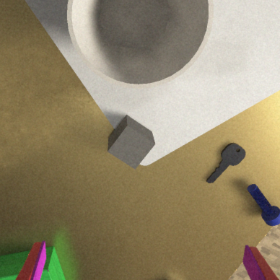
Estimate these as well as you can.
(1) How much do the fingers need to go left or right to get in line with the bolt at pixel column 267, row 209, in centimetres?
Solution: About 13.4 centimetres to the right, I think.
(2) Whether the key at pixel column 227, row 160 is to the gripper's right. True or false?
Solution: True.
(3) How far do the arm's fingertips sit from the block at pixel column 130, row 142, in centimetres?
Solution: 17.6 centimetres from the fingertips.
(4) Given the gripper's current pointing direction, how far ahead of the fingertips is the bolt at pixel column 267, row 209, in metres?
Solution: The bolt at pixel column 267, row 209: 0.188 metres.
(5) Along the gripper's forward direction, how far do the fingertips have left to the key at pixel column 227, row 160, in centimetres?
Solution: 19.9 centimetres along the approach axis.
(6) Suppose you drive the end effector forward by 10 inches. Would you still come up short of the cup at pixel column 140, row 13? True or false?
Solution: False.
